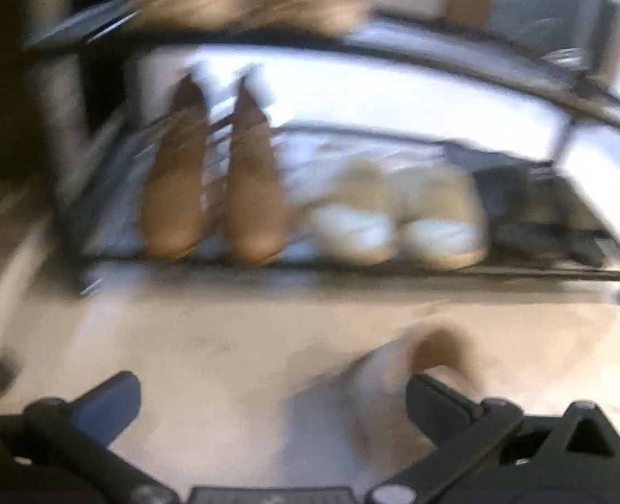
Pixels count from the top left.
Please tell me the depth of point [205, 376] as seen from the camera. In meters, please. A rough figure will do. roughly 0.35m
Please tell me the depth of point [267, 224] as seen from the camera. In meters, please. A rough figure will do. roughly 0.39m
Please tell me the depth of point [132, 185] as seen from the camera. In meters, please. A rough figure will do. roughly 0.51m
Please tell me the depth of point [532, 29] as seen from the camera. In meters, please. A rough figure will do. roughly 2.18m
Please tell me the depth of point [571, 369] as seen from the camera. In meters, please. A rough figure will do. roughly 0.41m
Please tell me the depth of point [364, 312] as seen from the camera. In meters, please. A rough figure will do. roughly 0.44m
